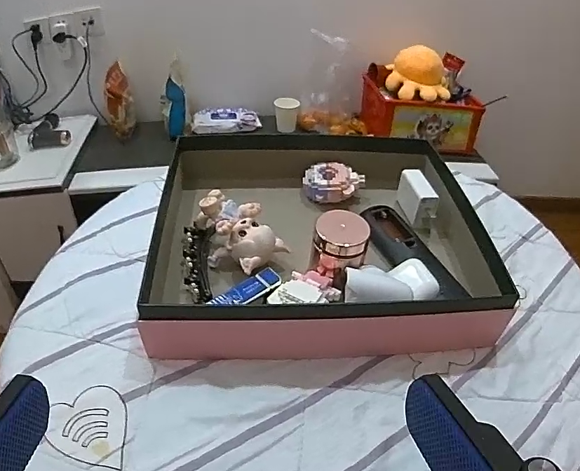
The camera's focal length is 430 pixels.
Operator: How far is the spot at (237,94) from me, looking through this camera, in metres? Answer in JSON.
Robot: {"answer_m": 1.262}
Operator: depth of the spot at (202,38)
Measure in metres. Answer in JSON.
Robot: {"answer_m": 1.135}
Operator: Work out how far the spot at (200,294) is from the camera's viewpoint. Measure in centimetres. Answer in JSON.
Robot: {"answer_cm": 33.9}
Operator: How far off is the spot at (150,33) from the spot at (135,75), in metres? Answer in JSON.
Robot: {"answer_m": 0.140}
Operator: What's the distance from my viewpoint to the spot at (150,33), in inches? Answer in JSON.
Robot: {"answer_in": 43.3}
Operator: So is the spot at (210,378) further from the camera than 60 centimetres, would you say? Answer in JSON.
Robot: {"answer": false}
